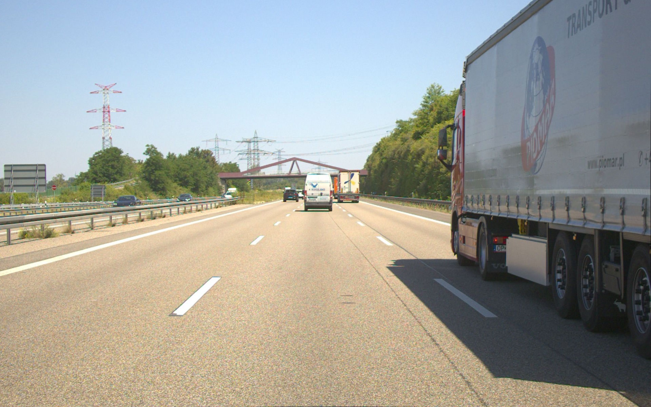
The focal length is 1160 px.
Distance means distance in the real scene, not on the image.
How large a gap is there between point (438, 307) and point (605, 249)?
3361mm

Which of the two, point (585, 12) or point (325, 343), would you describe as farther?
point (585, 12)

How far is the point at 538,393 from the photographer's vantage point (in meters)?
8.77

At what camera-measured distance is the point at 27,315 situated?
14.1m

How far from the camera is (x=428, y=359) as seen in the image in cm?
1055

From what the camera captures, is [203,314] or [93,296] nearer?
[203,314]

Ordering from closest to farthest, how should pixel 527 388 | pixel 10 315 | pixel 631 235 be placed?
pixel 527 388 < pixel 631 235 < pixel 10 315

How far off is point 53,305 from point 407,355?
607cm

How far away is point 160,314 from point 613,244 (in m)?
5.46

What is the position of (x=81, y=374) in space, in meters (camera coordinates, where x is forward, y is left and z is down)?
(9.54, 1.99, 1.43)

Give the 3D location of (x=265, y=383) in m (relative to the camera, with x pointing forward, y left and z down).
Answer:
(9.14, 0.46, 1.44)

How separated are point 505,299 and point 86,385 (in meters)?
8.67

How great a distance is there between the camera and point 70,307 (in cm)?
1492

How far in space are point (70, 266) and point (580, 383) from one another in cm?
1482

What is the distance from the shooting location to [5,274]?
2019 centimetres

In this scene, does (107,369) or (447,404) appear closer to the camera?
(447,404)

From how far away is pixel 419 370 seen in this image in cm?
990

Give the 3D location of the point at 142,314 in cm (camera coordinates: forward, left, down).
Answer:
(1418, 220, 139)

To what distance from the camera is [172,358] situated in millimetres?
10566

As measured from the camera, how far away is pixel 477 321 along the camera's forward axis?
1380 cm

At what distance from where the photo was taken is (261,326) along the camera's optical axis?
42.7 ft

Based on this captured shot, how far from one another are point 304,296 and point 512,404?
8522mm

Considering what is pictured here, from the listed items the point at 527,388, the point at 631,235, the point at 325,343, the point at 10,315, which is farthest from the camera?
the point at 10,315
